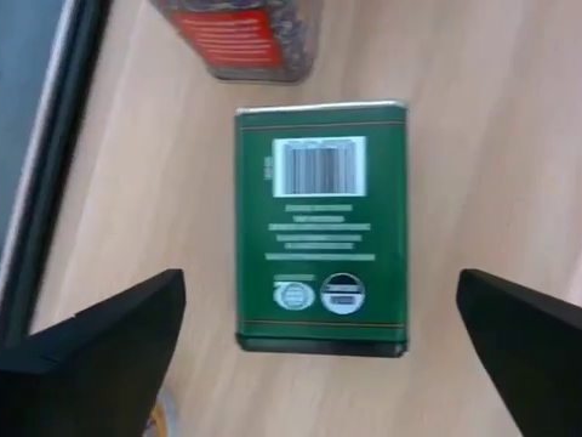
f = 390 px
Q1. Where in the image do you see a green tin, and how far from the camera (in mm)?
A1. (323, 225), 125mm

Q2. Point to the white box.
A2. I'd need a view that shows the white box, and this one doesn't.

